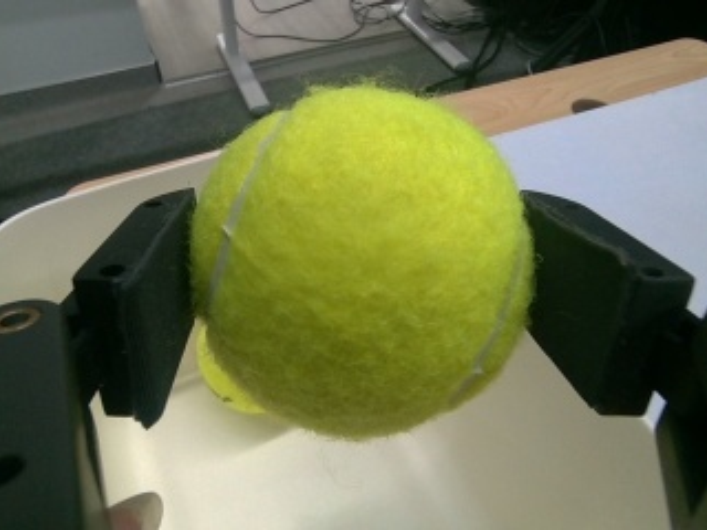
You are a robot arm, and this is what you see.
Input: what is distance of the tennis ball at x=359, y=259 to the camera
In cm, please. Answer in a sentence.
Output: Looking through the camera, the tennis ball at x=359, y=259 is about 7.5cm away.
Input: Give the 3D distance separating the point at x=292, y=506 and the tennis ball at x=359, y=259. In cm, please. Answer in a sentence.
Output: The distance separating the point at x=292, y=506 and the tennis ball at x=359, y=259 is roughly 21.8cm.
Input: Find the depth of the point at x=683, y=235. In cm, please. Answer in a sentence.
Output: The point at x=683, y=235 has a depth from the camera of 40.1cm.
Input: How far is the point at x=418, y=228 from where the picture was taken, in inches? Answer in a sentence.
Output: The depth of the point at x=418, y=228 is 3.0in.
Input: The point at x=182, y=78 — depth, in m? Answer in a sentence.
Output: The point at x=182, y=78 is at a depth of 1.690m.
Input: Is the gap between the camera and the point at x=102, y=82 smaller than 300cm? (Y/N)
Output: Y
